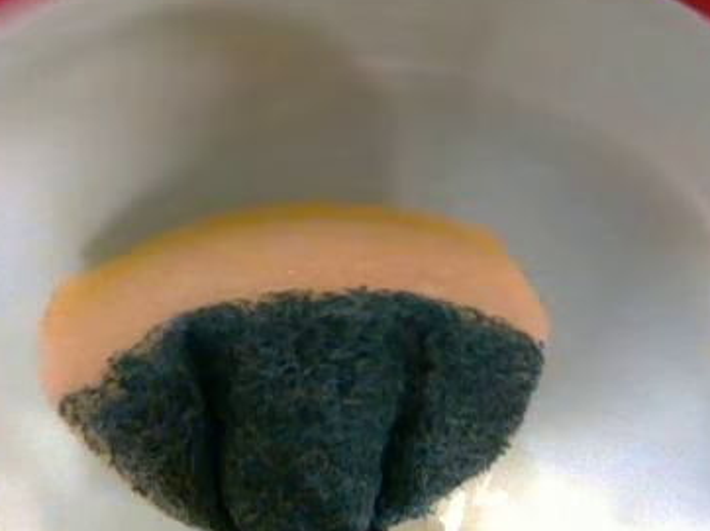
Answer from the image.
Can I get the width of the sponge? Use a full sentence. The sponge measures 5.5 cm across.
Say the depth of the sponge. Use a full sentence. Seen from the camera, the sponge lies at a depth of 8.1 cm.
